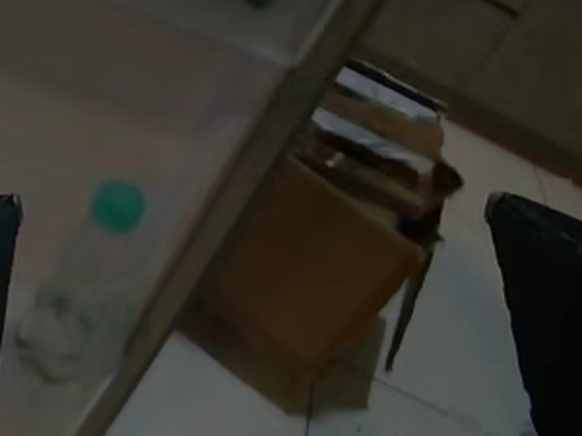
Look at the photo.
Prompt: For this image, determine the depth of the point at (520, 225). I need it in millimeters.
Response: about 106 mm

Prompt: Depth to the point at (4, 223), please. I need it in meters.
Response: about 0.102 m

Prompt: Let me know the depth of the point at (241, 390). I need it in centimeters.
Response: about 107.8 cm

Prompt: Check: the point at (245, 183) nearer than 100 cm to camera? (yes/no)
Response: yes

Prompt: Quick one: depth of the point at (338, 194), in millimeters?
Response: about 994 mm

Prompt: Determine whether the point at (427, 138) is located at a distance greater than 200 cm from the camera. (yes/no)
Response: no

